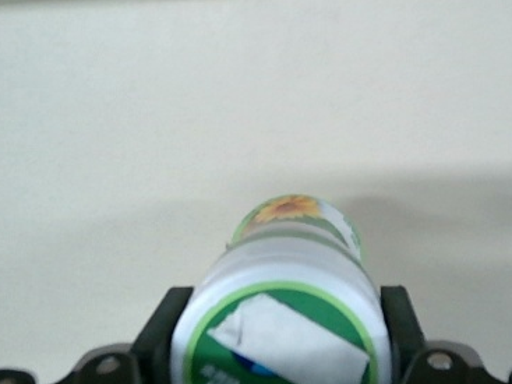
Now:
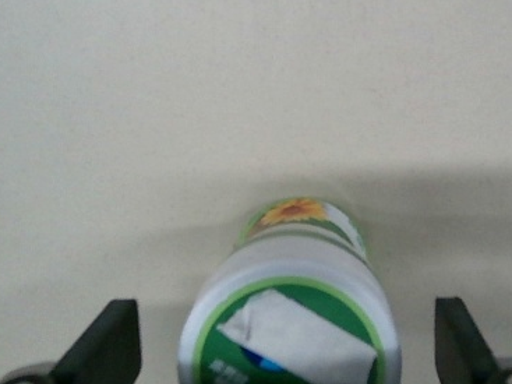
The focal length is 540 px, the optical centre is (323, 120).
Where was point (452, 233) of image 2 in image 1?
[390, 212]
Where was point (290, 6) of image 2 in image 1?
[273, 42]
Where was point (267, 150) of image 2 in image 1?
[254, 147]
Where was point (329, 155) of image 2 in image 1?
[300, 152]
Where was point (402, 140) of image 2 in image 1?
[354, 142]
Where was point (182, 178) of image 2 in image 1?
[191, 167]
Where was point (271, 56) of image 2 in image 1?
[258, 79]
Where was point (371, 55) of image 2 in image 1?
[332, 79]
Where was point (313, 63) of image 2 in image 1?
[289, 84]
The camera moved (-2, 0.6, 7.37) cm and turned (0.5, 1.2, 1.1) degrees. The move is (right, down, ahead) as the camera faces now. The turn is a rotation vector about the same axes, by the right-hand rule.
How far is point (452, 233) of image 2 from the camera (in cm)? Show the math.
Same point in image 1: (390, 212)
Lens distortion: small
With the camera's turn undone = (390, 212) rotated by (-0.5, -1.2, -1.1) degrees = (380, 215)
Parallax in x = 380 − 452 = -72 px
Pixels from centre = 380 − 323 = 57 px
Depth = (focal length × move right − pixels from centre × move ahead) / parallax = (540 × (-2) − 57 × 7.37) / (-72) = (-1080 − 420.09) / (-72) = -1500.09 / (-72) = 20.8 cm
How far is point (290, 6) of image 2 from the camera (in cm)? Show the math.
Same point in image 1: (273, 42)
Lens distortion: small
With the camera's turn undone = (273, 42) rotated by (-0.5, -1.2, -1.1) degrees = (260, 48)
Parallax in y = 48 − 6 = 42 px
Pixels from centre = 48 − 120 = -72 px
Depth = (focal length × move down − pixels from centre × move ahead) / parallax = (540 × 0.6 − (-72) × 7.37) / 42 = (324 − (-530.64)) / 42 = 854.64 / 42 = 20.3 cm
